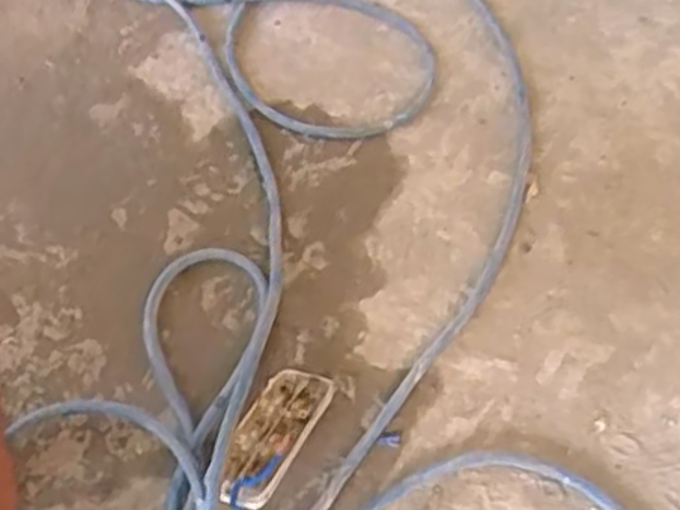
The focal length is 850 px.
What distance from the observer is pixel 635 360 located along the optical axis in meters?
0.607

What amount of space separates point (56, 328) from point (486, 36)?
0.455 metres

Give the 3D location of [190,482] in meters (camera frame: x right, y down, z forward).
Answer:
(-0.092, 0.140, 0.528)

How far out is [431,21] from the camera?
0.799m

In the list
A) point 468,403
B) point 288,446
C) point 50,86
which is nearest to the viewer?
point 288,446

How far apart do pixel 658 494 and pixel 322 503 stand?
22.0cm

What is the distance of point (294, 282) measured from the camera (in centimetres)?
64.4

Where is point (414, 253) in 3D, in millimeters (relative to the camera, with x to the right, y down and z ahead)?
(58, -1, 661)

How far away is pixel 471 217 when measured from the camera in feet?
2.219

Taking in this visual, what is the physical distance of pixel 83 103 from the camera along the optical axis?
737mm

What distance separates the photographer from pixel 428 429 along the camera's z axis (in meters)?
0.578

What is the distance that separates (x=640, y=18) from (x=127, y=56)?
0.480 meters

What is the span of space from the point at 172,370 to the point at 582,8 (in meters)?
0.520

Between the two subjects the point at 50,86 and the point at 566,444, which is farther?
the point at 50,86

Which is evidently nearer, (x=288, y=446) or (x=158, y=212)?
(x=288, y=446)

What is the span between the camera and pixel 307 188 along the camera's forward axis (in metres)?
0.695

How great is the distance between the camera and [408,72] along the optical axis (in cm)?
76.1

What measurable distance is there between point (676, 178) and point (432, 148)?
0.667ft

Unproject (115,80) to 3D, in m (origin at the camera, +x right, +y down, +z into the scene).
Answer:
(-0.198, -0.154, 0.754)

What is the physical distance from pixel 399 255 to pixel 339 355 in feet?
0.331

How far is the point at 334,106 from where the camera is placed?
2.437 ft

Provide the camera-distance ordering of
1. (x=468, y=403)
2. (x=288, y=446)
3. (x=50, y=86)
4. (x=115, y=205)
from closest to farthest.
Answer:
1. (x=288, y=446)
2. (x=468, y=403)
3. (x=115, y=205)
4. (x=50, y=86)

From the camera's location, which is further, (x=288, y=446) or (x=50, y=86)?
(x=50, y=86)
